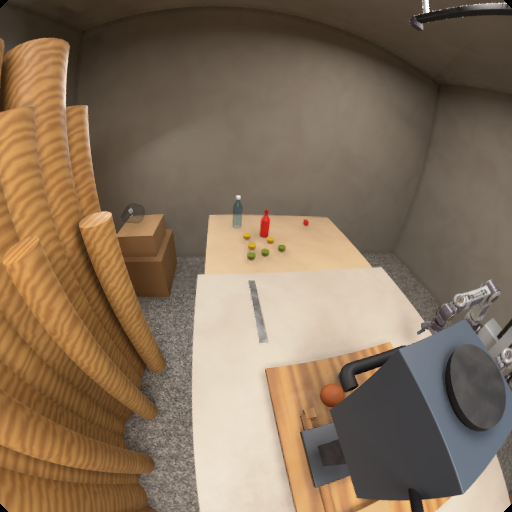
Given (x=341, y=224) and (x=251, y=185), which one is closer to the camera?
(x=251, y=185)

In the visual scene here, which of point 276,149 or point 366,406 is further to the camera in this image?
point 276,149

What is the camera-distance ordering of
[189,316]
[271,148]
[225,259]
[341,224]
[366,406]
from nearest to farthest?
[366,406], [225,259], [189,316], [271,148], [341,224]

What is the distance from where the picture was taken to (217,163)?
2.013 meters

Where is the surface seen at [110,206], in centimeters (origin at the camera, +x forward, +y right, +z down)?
(203.6, -167.5, -57.0)

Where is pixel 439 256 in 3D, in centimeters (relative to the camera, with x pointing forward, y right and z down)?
(217.5, 249.7, 0.7)

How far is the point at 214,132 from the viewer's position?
182.3cm

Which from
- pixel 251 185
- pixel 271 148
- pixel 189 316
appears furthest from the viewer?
pixel 251 185

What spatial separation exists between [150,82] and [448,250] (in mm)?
3910

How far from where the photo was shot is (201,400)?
643mm

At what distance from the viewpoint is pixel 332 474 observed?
392 mm

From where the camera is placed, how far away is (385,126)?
192.8cm

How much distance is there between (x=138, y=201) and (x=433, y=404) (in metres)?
2.571

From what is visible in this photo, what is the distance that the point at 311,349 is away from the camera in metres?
0.869

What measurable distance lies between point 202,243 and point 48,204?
2017mm

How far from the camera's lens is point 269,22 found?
117.6 cm

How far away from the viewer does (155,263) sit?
1.765 meters

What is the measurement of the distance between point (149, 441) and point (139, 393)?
0.441 meters

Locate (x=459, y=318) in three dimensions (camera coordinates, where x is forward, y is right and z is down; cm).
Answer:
(176.9, 258.1, 79.3)

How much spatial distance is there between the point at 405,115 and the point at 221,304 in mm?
2991

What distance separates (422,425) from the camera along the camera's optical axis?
0.447ft

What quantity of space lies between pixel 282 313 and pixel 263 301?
0.397ft

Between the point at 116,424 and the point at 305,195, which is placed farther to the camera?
the point at 305,195
